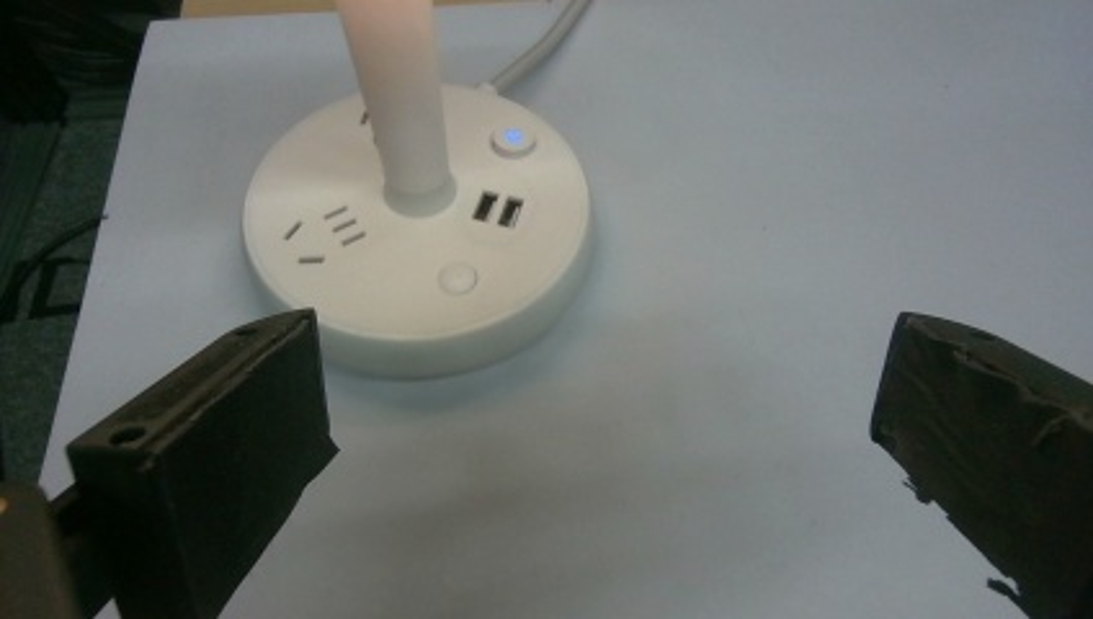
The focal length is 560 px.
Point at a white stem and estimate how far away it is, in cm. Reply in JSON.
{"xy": [426, 184], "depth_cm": 17.7}
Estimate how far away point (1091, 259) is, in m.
0.23
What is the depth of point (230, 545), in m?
0.07
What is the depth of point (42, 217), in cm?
102.8
